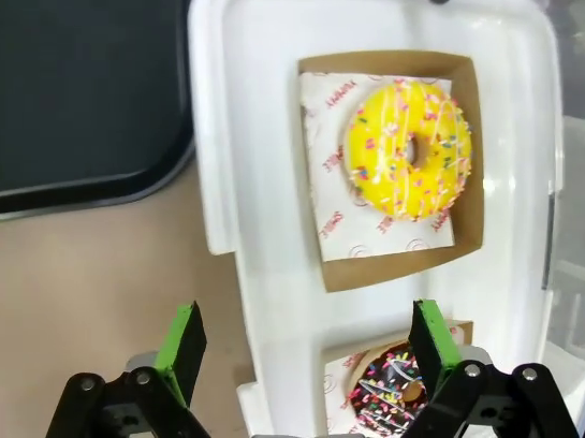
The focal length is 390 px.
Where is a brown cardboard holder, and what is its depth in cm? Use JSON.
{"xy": [342, 274], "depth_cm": 25.0}
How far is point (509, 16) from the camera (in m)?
0.291
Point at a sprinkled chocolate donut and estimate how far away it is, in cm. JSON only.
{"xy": [388, 397], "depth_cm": 25.3}
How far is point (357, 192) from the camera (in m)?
0.264
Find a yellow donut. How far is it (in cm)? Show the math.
Location: (404, 113)
Edges: (407, 82), (407, 218)
Apparent size = 218 - 82 = 136 px
Physical size ~ 8.7 cm
Distance from the camera = focal length * physical size / apparent size = 390 * 8.7 / 136 = 24.9 cm
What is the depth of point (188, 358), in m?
0.112
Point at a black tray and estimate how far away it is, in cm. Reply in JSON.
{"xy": [91, 129], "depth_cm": 20.6}
